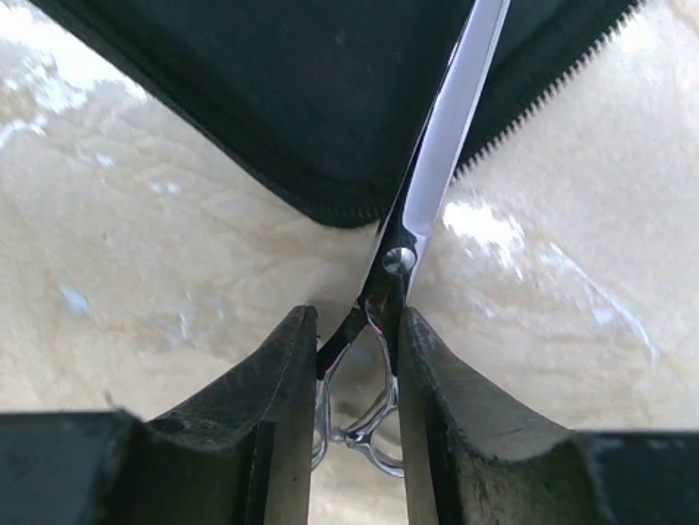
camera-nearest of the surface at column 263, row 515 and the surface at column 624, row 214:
the surface at column 263, row 515
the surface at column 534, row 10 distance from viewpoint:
4.4 in
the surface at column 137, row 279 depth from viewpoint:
5.9 in
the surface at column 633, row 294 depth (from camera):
5.9 in
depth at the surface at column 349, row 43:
4.5 in
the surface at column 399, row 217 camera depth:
4.7 in
